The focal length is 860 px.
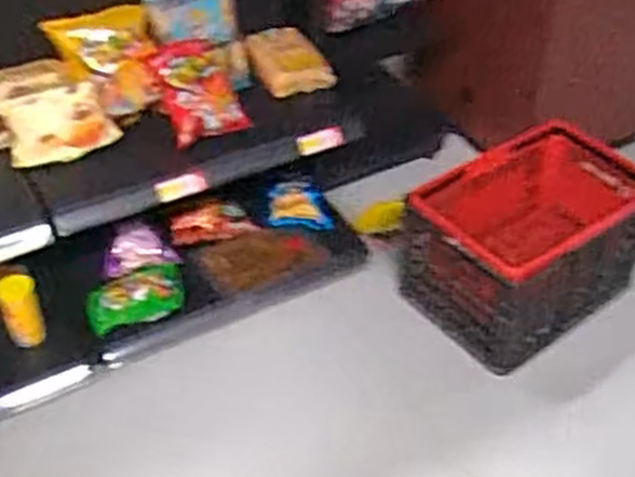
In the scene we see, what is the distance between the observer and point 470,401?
1835 mm

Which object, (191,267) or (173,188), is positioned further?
(191,267)

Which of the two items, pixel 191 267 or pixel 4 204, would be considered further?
pixel 191 267

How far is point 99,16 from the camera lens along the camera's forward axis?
1761 mm

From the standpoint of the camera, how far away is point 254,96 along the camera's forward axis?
185.0 centimetres

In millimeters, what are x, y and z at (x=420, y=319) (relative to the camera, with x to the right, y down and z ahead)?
(229, 180, 1907)

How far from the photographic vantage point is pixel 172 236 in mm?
1926

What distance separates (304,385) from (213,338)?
9.09 inches

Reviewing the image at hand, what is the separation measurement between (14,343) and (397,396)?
813mm

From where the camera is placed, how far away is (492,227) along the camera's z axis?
1914 mm

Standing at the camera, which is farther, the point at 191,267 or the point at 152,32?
the point at 191,267

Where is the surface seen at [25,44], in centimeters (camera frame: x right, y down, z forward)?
(-61.0, -40.4, 181.1)

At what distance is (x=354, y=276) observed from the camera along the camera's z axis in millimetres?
1958

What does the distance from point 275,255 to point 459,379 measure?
19.71 inches

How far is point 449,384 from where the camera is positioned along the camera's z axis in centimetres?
185.6

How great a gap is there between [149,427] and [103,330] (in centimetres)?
23.1

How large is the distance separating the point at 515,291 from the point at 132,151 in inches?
33.89

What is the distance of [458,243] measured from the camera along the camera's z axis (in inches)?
72.11

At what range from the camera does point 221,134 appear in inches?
69.78

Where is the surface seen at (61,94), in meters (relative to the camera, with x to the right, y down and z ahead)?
(-0.502, -0.281, 1.694)

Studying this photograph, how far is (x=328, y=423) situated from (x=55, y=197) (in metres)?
0.739
